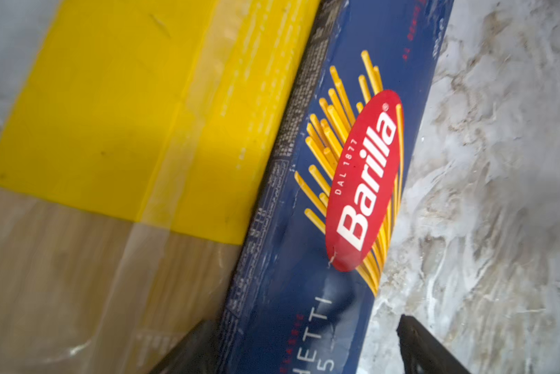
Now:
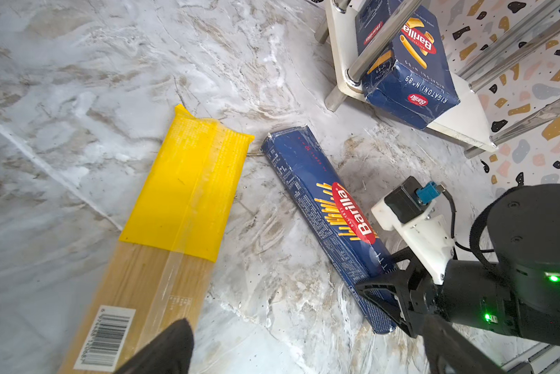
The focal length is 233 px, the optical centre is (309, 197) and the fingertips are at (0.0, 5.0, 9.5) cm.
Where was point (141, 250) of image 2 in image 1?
[52, 215]
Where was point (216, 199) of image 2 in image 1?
[252, 97]
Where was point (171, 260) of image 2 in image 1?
[138, 246]
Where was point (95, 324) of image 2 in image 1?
out of view
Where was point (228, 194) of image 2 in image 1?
[281, 87]
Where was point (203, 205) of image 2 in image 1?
[220, 106]
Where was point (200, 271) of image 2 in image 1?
[208, 270]
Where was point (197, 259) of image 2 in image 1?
[203, 242]
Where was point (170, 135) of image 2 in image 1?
out of view
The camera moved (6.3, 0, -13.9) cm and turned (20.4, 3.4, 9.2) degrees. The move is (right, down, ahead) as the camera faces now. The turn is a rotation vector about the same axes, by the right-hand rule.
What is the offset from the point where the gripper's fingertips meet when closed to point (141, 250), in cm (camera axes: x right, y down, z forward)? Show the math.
Match in image 1: (52, 215)
Lens distortion: small
Corrected for the turn = (52, 215) rotated by (-20.4, -3.4, -9.2) degrees = (-7, 364)
Disparity in x = -7 - 141 = -148 px
Pixels from centre = -7 - 309 = -316 px
Depth = (focal length · move right - pixels from centre · move ahead) / disparity = (233 · 6.3 - (-316) · (-13.9)) / (-148) = (1467.9 - 4392.4) / (-148) = -2924.5 / (-148) = 19.8 cm
Right of the camera ≈ -14.3 cm
Down from the camera ≈ 4.1 cm
From the fingertips = (right, down, depth) - fingertips = (-14.3, 4.1, 19.8) - (0.0, 5.0, 9.5) = (-14.3, -0.9, 10.3) cm
Would closing now pinch that exact spot? no
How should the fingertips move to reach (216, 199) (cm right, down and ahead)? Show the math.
Match in image 1: (252, 97)
Lens distortion: small
Corrected for the turn = (252, 97) rotated by (-20.4, -3.4, -9.2) degrees = (234, 195)
Disparity in x = 234 - 216 = 18 px
Pixels from centre = 234 - 309 = -75 px
Depth = (focal length · move right - pixels from centre · move ahead) / disparity = (233 · 6.3 - (-75) · (-13.9)) / 18 = (1467.9 - 1042.5) / 18 = 425.4 / 18 = 23.6 cm
Right of the camera = (x - centre x) · depth / focal length = (216 - 309) · 23.6 / 233 = -9.4 cm
Down from the camera = (y - centre y) · depth / focal length = (199 - 197) · 23.6 / 233 = 0.2 cm
From the fingertips = (right, down, depth) - fingertips = (-9.4, 0.2, 23.6) - (0.0, 5.0, 9.5) = (-9.4, -4.8, 14.1) cm
Would closing now pinch that exact spot? no
